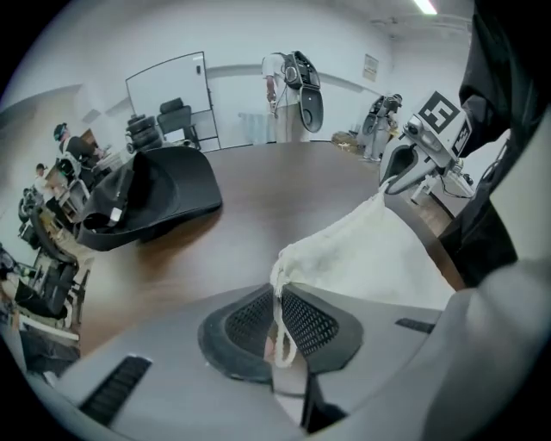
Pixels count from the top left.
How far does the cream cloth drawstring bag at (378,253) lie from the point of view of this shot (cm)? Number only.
14.8

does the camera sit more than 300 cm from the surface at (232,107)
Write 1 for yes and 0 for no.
0

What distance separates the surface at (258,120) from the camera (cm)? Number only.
134.5

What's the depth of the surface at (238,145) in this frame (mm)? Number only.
2215

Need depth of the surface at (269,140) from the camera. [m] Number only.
1.526

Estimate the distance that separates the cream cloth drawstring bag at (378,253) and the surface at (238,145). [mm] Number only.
2675

